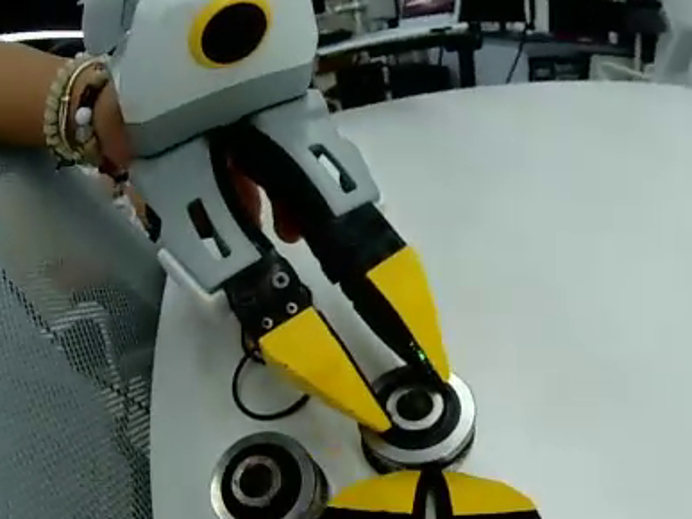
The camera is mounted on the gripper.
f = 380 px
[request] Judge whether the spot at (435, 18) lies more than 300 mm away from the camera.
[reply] yes
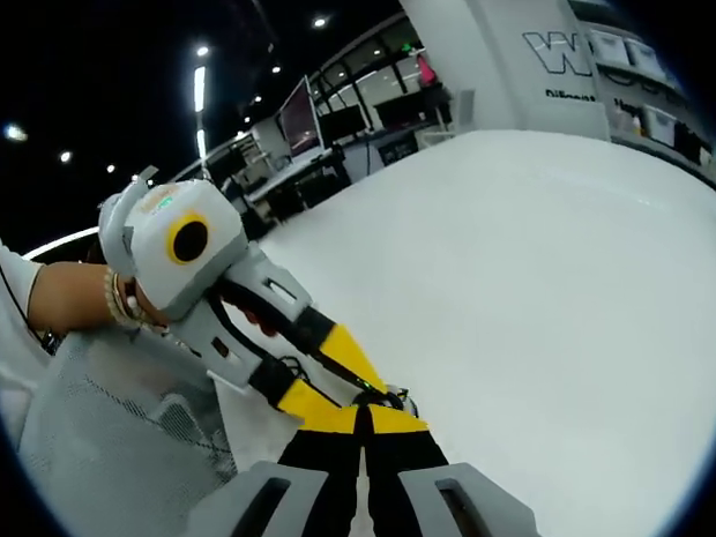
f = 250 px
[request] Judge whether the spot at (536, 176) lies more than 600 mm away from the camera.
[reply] no
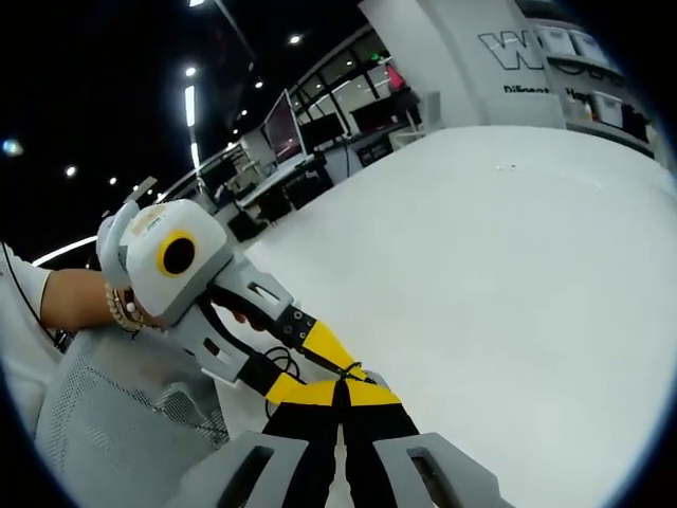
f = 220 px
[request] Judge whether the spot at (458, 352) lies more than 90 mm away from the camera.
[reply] yes
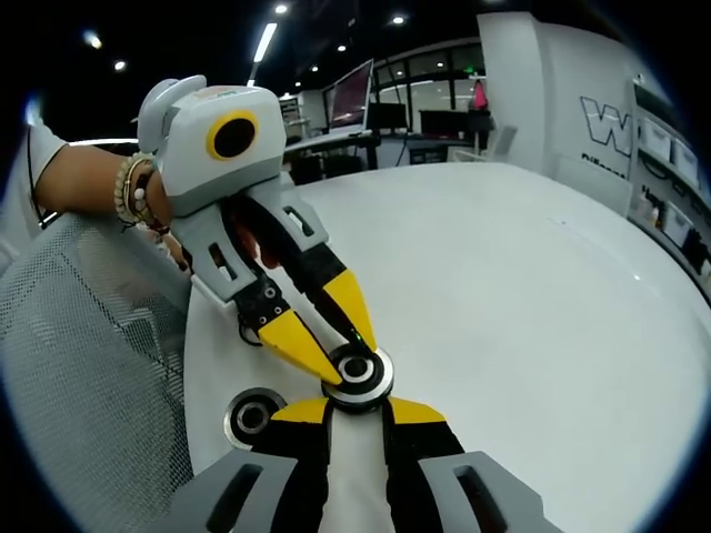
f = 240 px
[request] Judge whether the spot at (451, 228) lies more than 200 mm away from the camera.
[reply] yes
